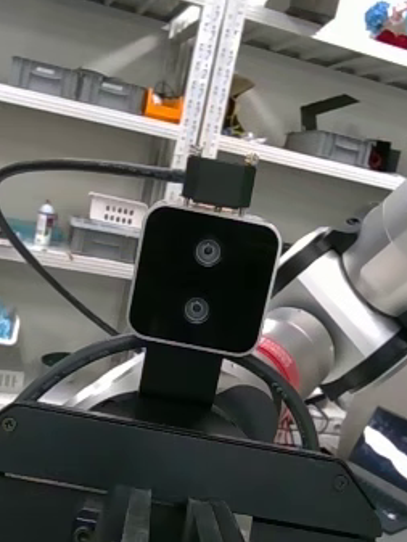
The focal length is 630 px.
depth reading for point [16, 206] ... 2.83 metres.
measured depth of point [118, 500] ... 0.14 metres.
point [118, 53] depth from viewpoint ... 2.98 metres.
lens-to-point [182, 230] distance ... 0.19 metres.
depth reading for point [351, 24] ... 3.33 metres.
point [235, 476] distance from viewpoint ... 0.17 metres.
